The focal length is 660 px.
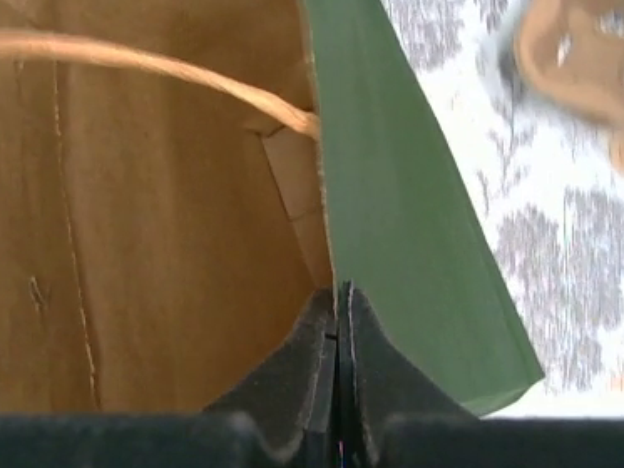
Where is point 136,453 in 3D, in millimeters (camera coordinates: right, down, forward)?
(-9, 11, 34)

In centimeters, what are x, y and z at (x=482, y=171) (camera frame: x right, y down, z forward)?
(11.1, -4.1, 42.1)

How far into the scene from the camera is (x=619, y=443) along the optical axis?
33 millimetres

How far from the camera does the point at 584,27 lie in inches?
16.55

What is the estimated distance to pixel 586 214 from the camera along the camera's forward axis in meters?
0.41

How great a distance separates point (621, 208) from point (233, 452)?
0.42m

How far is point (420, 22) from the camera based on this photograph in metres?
0.44

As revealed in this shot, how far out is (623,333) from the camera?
1.283 ft

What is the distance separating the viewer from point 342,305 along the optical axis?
0.430 ft

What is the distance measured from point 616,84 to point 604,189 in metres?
0.07

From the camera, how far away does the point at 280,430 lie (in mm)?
73

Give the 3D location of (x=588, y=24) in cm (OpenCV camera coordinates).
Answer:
(18.2, -13.9, 42.0)

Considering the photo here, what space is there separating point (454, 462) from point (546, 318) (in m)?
0.40

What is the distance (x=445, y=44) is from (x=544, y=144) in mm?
95

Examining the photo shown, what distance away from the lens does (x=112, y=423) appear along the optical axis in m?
0.04

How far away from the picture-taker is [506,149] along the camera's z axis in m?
0.42

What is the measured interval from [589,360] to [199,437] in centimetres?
40.4
